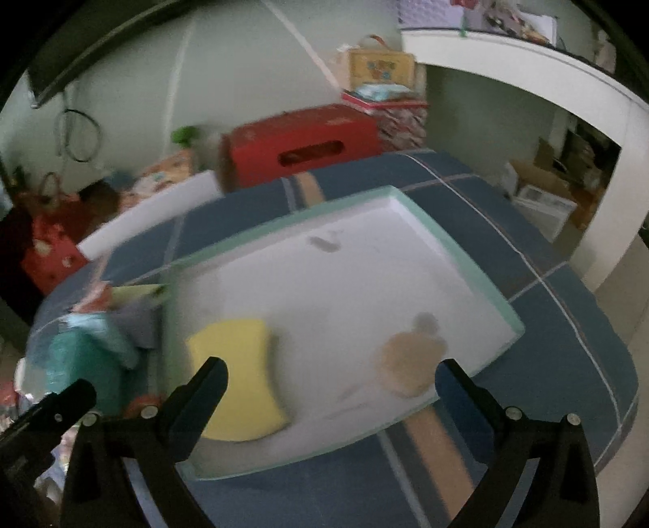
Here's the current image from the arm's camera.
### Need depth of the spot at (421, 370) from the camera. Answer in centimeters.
18.0 cm

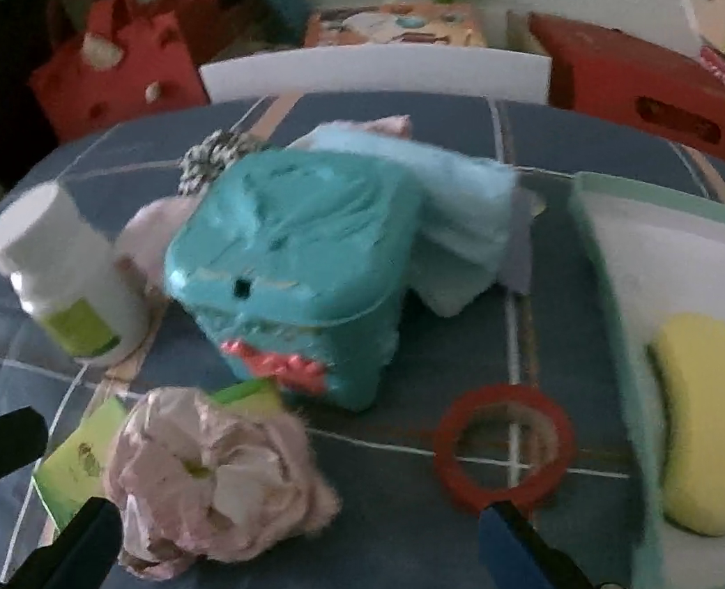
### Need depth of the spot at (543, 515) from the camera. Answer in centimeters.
14.4 cm

